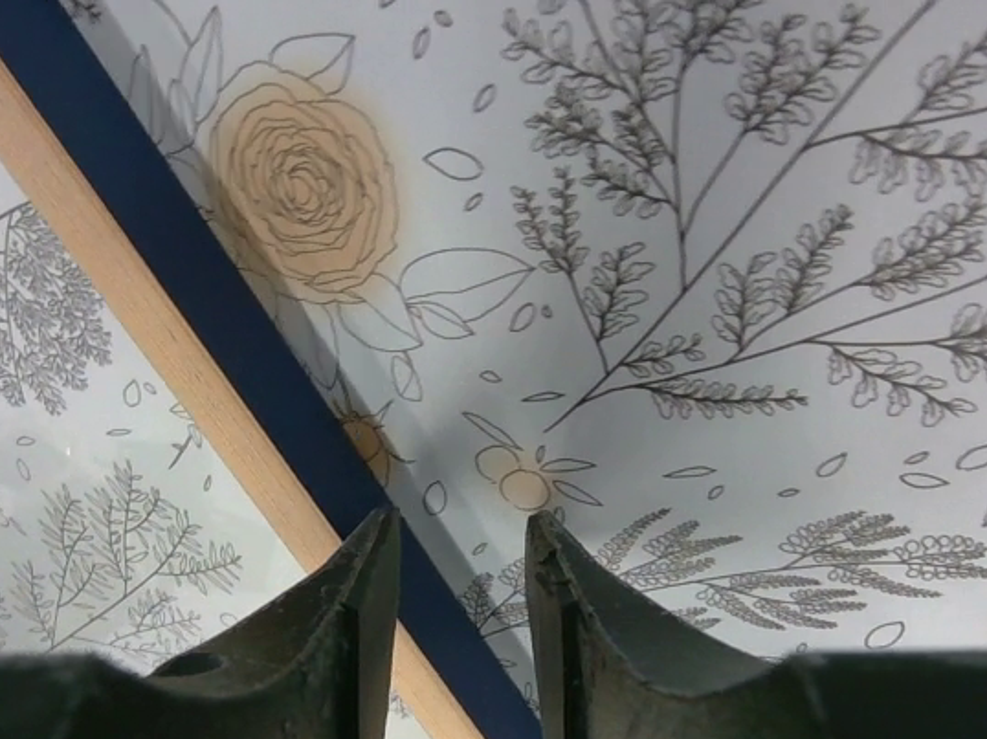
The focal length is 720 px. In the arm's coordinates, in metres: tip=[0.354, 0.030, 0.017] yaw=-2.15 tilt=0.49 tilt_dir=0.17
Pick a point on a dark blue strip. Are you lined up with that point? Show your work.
Dark blue strip: pixel (43, 50)
Where the gripper would land: (472, 507)
Offset right in the image ≈ -0.078 m
Offset up in the image ≈ 0.086 m
Image right, in the arm's axes = (cos(yaw), sin(yaw)) = (cos(-2.15), sin(-2.15)) = (-0.547, -0.837)
Image up, in the arm's axes = (-sin(yaw), cos(yaw)) = (0.837, -0.547)
Move = offset right · image right + offset up · image up = -0.078 · (-0.547, -0.837) + 0.086 · (0.837, -0.547) = (0.115, 0.018) m
Target = tip + move = (0.354, 0.030) + (0.115, 0.018) = (0.469, 0.048) m
Distance to move = √(0.115² + 0.018²) = 0.116 m
Lined up (within 0.02 m)? 0.116 ≥ 0.02, so no
